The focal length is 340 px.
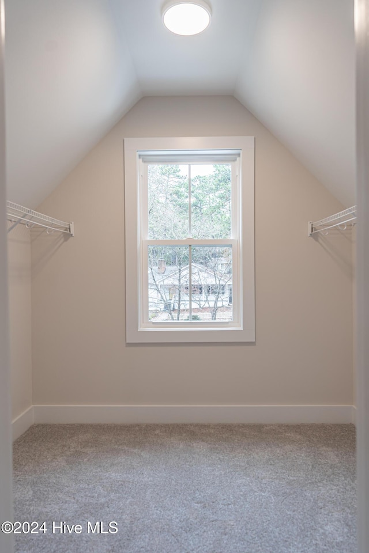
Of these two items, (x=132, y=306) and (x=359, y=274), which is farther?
(x=132, y=306)

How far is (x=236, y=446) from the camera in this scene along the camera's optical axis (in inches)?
92.1

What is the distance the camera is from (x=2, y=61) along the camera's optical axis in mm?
633

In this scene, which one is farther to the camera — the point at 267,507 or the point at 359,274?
the point at 267,507

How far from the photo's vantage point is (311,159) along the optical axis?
2.52m

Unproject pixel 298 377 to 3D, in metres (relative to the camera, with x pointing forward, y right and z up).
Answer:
(2.73, 0.92, -0.81)

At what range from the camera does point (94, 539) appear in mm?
1544

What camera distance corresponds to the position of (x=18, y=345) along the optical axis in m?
2.56

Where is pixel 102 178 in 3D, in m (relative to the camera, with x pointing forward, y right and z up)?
(2.73, -0.66, 0.79)

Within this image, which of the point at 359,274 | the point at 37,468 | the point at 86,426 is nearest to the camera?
the point at 359,274

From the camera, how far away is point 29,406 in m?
2.71

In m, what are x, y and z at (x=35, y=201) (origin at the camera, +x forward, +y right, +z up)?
(2.64, -1.15, 0.58)

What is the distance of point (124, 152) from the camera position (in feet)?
8.94

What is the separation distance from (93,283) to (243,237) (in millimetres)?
1260

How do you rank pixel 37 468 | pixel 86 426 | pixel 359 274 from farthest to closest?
pixel 86 426
pixel 37 468
pixel 359 274

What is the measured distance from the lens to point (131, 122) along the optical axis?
2729 millimetres

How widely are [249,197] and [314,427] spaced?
1.86m

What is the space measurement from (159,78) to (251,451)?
8.81 ft

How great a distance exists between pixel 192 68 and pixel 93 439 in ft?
8.87

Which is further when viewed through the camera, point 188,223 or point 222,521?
point 188,223

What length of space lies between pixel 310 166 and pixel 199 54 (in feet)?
3.72

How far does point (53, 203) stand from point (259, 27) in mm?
1867

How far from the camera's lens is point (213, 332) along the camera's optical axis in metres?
2.73
